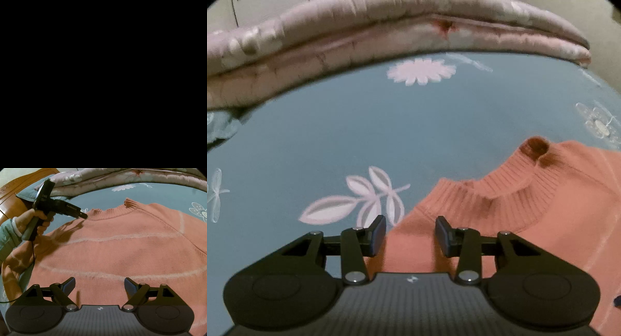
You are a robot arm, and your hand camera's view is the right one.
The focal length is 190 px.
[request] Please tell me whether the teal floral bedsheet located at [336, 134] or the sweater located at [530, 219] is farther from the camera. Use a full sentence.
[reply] Between the teal floral bedsheet located at [336, 134] and the sweater located at [530, 219], the one lying at greater depth is the teal floral bedsheet.
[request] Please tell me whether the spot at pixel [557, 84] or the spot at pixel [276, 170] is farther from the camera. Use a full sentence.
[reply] Between the spot at pixel [557, 84] and the spot at pixel [276, 170], the one lying at greater depth is the spot at pixel [557, 84].
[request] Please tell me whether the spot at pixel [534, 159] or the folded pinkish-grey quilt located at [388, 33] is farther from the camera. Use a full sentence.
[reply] Between the spot at pixel [534, 159] and the folded pinkish-grey quilt located at [388, 33], the one lying at greater depth is the folded pinkish-grey quilt located at [388, 33].
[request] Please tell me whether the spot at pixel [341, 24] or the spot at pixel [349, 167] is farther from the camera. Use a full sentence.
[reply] Between the spot at pixel [341, 24] and the spot at pixel [349, 167], the one lying at greater depth is the spot at pixel [341, 24].
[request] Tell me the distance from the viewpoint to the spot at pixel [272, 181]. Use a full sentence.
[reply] The spot at pixel [272, 181] has a depth from the camera of 21.5 centimeters.
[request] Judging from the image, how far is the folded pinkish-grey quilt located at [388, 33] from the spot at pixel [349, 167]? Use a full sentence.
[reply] distance from the folded pinkish-grey quilt located at [388, 33] to the spot at pixel [349, 167] is roughly 34.7 centimeters
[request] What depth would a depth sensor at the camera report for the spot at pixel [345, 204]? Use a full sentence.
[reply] The range from the camera to the spot at pixel [345, 204] is 19.5 centimeters.
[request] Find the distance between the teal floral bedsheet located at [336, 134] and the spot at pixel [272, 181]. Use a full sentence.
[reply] The spot at pixel [272, 181] lies at a distance from the teal floral bedsheet located at [336, 134] of about 11.5 centimeters.
